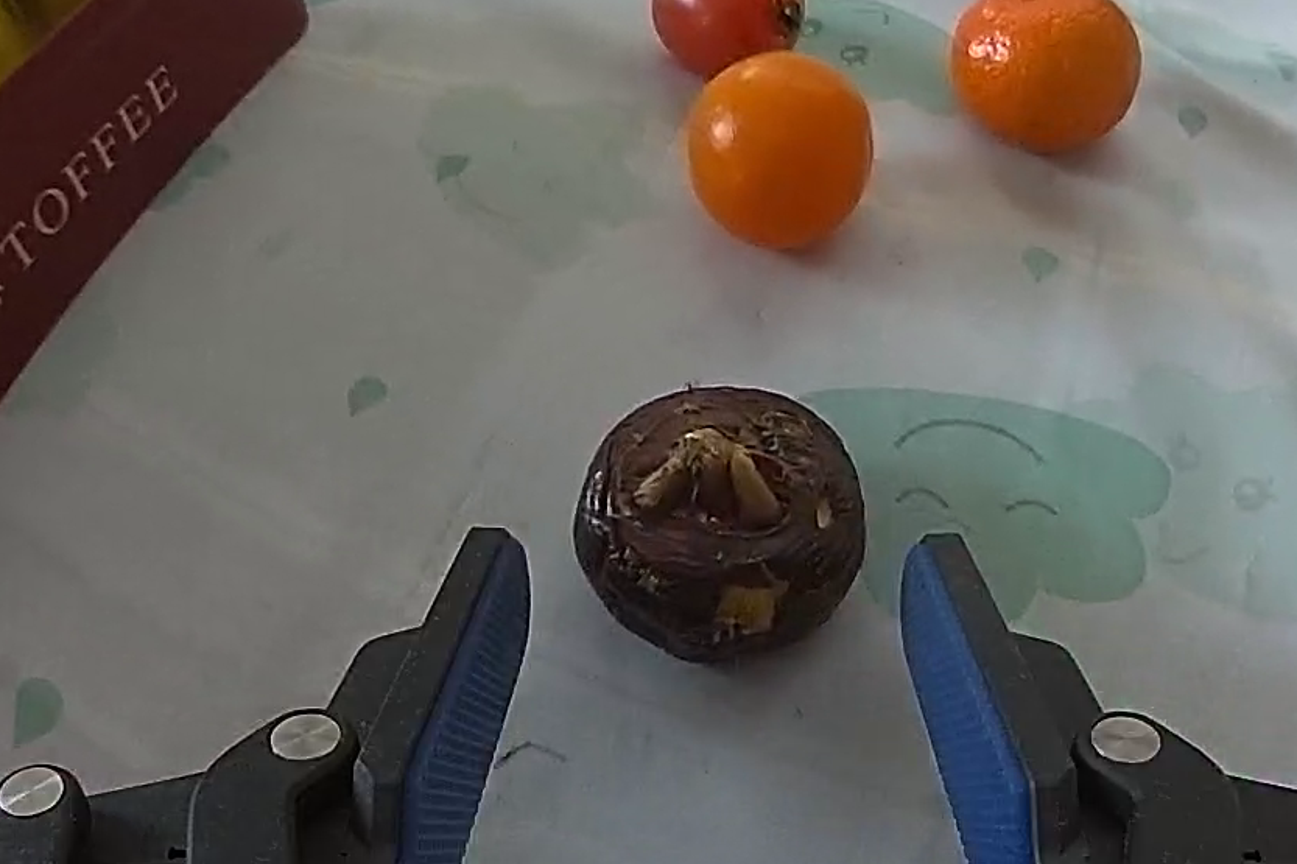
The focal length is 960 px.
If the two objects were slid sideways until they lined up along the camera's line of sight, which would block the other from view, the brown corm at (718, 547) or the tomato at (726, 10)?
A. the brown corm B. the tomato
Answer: A
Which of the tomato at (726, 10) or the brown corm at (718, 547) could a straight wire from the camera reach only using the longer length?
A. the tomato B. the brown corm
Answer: A
